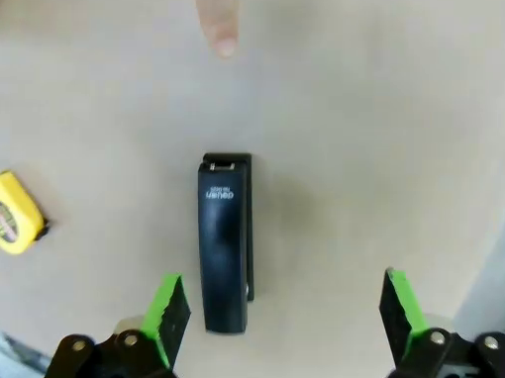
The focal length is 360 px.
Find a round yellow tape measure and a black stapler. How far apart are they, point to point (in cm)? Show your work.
Round yellow tape measure: at (12, 212), depth ≈ 23.1 cm
Black stapler: at (225, 243), depth ≈ 21.3 cm
Difference across the image ≈ 18.2 cm
Depth difference = 23.1 − 21.3 = 1.8 cm
Total distance = √(difference across the image² + depth difference²) = √(18.2² + 1.8²) = 18.3 cm
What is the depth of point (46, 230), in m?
0.250
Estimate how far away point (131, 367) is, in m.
0.080
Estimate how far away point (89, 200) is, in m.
0.253
